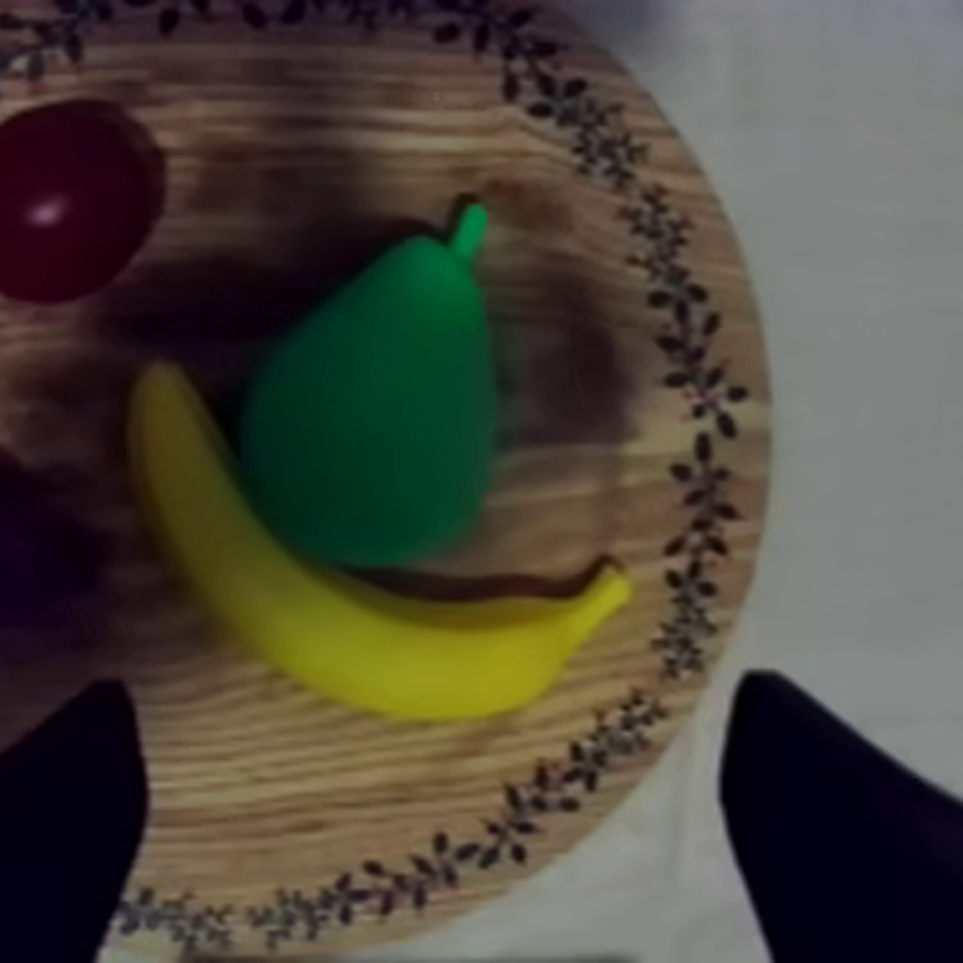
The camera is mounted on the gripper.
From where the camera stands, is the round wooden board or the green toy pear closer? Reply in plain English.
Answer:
Measured from the camera, the closer of the round wooden board and the green toy pear is the green toy pear.
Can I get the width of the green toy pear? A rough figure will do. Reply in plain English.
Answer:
The green toy pear measures 6 cm across.
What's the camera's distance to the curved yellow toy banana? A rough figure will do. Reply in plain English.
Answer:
The range from the camera to the curved yellow toy banana is 26 cm.
